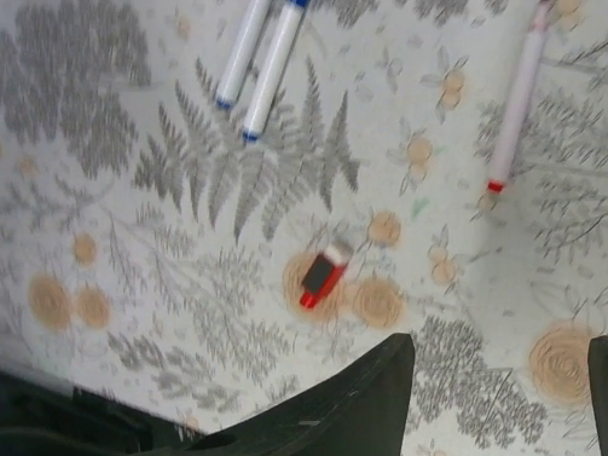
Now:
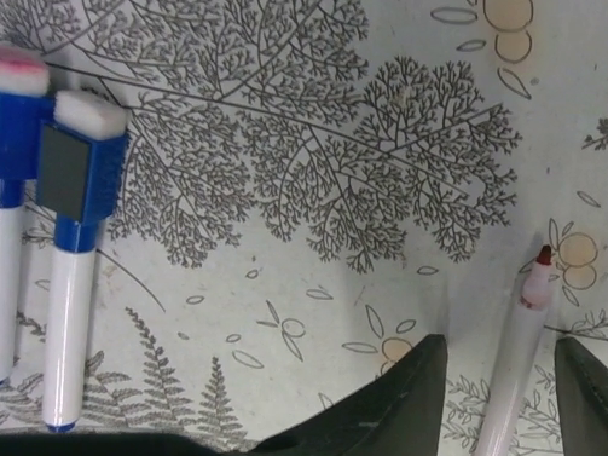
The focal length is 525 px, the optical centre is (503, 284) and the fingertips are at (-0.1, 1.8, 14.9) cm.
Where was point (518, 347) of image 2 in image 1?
[523, 74]
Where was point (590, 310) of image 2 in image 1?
[574, 45]
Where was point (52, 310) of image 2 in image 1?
[268, 50]
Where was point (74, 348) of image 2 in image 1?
[272, 77]
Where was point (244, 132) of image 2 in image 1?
out of view
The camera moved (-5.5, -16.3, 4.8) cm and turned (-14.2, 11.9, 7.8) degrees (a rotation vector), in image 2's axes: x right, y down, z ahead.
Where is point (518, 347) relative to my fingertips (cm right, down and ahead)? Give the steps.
In image 1: (523, 74)
Lens distortion: small
Corrected for the turn = (523, 74) rotated by (14.2, -11.9, -7.8) degrees = (364, -97)
Disparity in y = -97 - 347 = -444 px
Pixels from centre = -97 - 284 = -381 px
Depth = (focal length × move down - pixels from centre × move ahead) / disparity = (525 × (-16.3) - (-381) × 4.8) / (-444) = (-8557.5 - (-1828.8)) / (-444) = -6728.7 / (-444) = 15.2 cm
Right of the camera = (x - centre x) × depth / focal length = (518 - 503) × 15.2 / 525 = 0.4 cm
Down from the camera = (y - centre y) × depth / focal length = (347 - 284) × 15.2 / 525 = 1.8 cm
From the fingertips = (right, down, depth) - fingertips = (0.4, 1.8, 15.2) - (-0.1, 1.8, 14.9) = (0.5, 0.0, 0.3) cm
Would the fingertips close on that exact spot? yes
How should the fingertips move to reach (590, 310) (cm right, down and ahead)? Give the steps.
In image 1: (574, 45)
Lens distortion: small
Corrected for the turn = (574, 45) rotated by (14.2, -11.9, -7.8) degrees = (418, -137)
Disparity in y = -137 - 310 = -447 px
Pixels from centre = -137 - 284 = -421 px
Depth = (focal length × move down - pixels from centre × move ahead) / disparity = (525 × (-16.3) - (-421) × 4.8) / (-447) = (-8557.5 - (-2020.8)) / (-447) = -6536.7 / (-447) = 14.6 cm
Right of the camera = (x - centre x) × depth / focal length = (590 - 503) × 14.6 / 525 = 2.4 cm
Down from the camera = (y - centre y) × depth / focal length = (310 - 284) × 14.6 / 525 = 0.7 cm
From the fingertips = (right, down, depth) - fingertips = (2.4, 0.7, 14.6) - (-0.1, 1.8, 14.9) = (2.5, -1.1, -0.3) cm
Would the fingertips close on that exact spot? maybe
